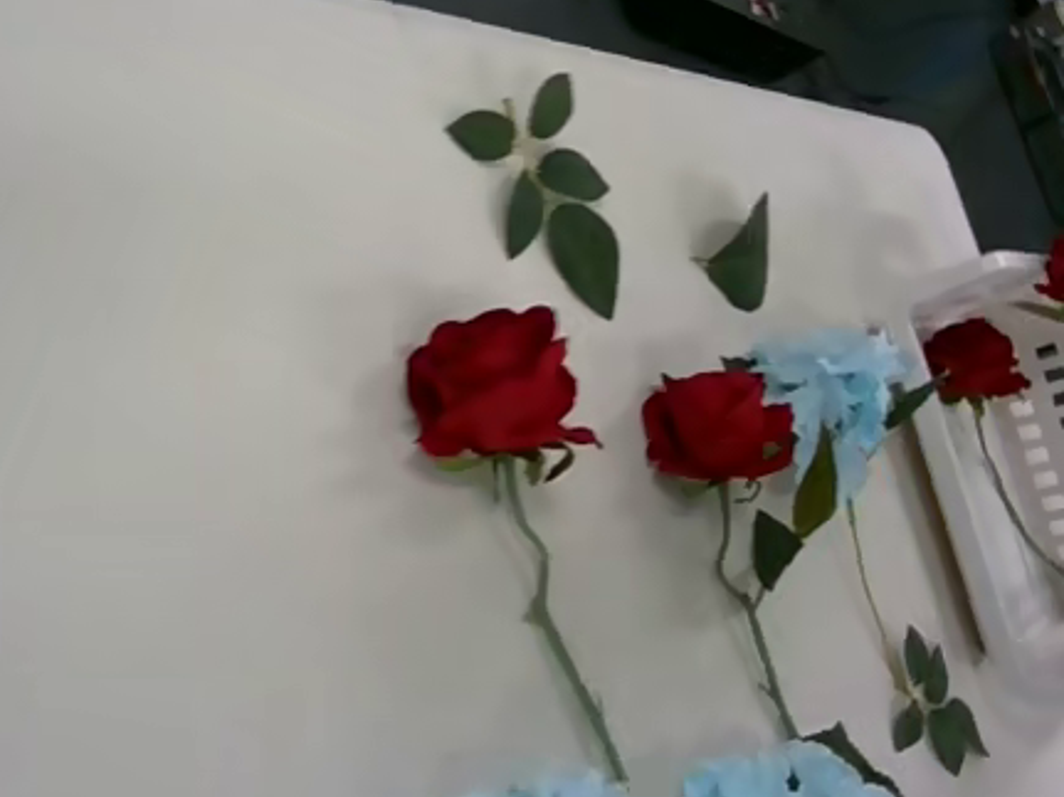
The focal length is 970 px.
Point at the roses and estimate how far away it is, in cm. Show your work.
Location: (494, 386)
Edges: (407, 399), (571, 373)
Span in pixels = sqrt((571 - 407)^2 + (399 - 373)^2) = 166 px
Actual span: about 7.8 cm
Distance from the camera = focal length * actual span / span in pixels = 970 * 7.8 / 166 = 45.6 cm
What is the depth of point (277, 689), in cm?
37.5
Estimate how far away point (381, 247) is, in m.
0.48
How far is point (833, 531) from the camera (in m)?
0.71
